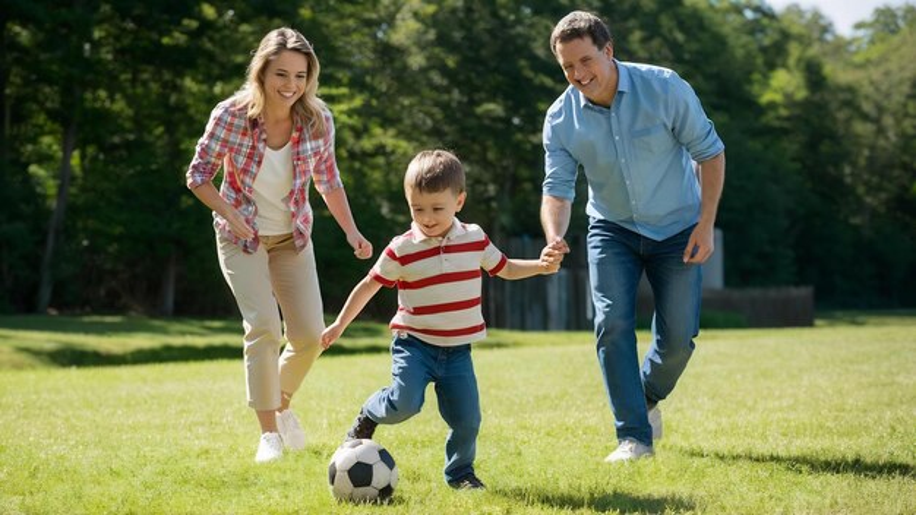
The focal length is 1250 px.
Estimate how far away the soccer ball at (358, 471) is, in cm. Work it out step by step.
Endpoints: (327, 471), (397, 471)
True size ≈ 30.4 cm
Size in the image = 397 - 327 = 70 px
Depth = focal length × true size / size in the image = 1250 × 30.4 / 70 = 542.9 cm
